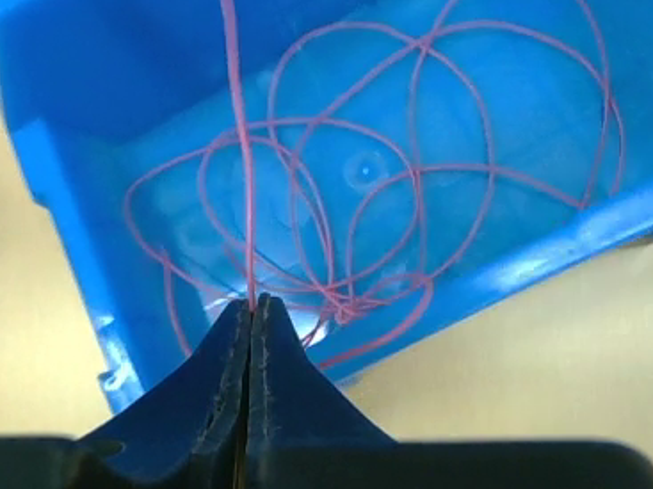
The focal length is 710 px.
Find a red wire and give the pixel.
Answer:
[228, 61]

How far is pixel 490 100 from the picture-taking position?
0.941ft

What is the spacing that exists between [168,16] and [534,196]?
0.505 ft

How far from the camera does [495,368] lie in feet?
0.901

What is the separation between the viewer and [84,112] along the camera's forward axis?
10.46 inches

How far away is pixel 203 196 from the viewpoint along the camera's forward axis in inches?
11.82

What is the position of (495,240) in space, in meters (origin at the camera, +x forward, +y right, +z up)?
(0.278, 0.065, 0.001)

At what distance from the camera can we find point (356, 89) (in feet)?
0.973

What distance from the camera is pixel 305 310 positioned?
28.6cm

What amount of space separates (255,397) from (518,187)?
21.1cm

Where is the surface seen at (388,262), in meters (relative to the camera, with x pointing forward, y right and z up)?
(0.284, 0.025, -0.007)

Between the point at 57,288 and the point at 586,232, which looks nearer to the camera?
the point at 586,232

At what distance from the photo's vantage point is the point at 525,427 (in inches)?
10.62

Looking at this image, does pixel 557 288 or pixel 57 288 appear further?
pixel 57 288

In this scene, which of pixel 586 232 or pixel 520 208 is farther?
pixel 520 208

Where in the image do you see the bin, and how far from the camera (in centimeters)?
[598, 230], 16.8 centimeters

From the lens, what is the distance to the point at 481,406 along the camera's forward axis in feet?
0.897

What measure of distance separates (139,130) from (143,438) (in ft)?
0.786

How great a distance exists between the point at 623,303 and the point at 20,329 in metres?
0.253
